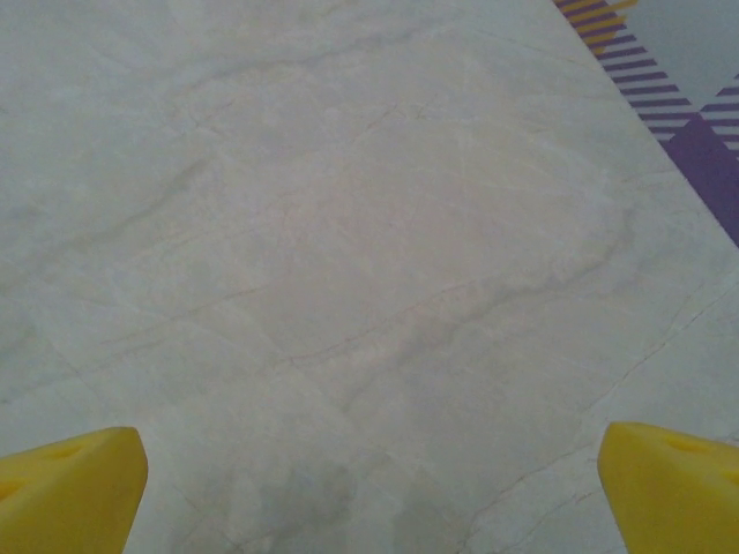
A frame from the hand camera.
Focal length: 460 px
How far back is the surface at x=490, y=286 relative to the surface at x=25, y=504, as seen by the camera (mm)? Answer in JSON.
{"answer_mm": 133}
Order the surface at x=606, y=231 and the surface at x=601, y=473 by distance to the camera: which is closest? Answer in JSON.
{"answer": "surface at x=601, y=473"}
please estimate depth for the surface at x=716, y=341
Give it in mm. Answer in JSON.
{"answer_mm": 199}
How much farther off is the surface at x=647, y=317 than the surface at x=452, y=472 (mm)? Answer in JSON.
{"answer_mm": 37}
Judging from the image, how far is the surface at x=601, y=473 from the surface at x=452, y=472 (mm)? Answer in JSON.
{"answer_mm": 76}
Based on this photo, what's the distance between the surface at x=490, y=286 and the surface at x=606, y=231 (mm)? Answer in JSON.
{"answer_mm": 71}
